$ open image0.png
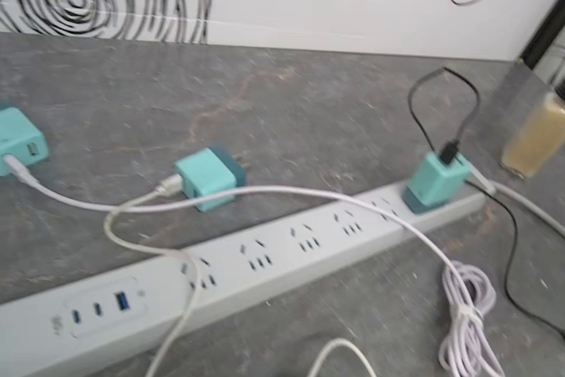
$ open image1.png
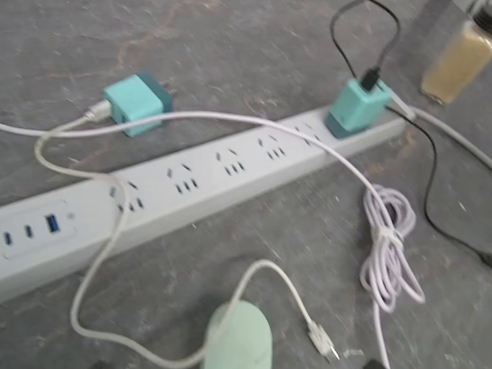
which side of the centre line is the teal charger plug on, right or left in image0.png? right
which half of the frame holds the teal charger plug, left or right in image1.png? right
